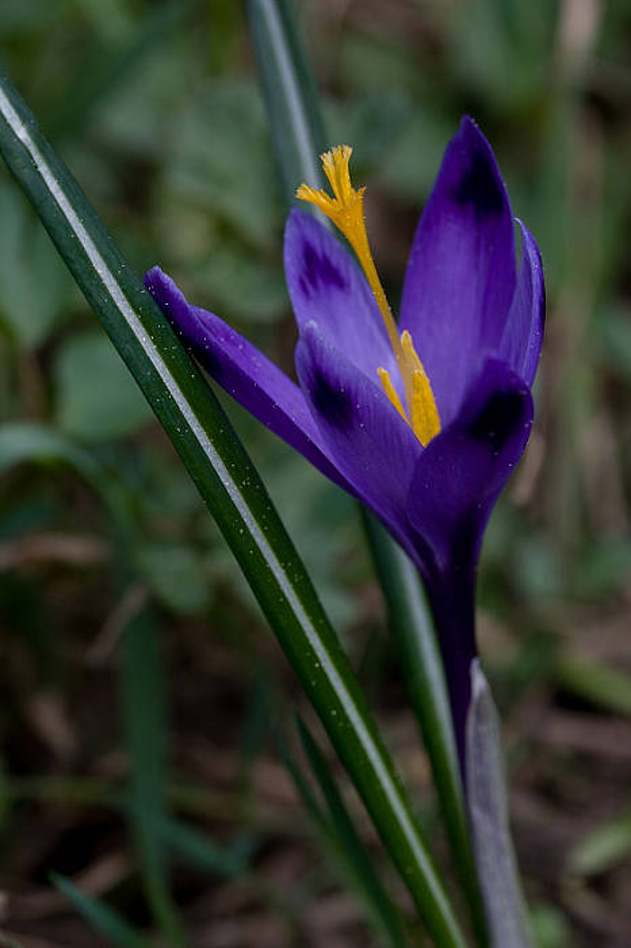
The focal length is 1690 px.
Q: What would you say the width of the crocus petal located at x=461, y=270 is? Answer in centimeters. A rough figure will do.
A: 1
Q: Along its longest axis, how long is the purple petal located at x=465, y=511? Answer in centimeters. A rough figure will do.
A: 3
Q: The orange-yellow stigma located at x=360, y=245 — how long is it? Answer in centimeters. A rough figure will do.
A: 3
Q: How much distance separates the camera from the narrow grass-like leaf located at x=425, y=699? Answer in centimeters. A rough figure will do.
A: 16
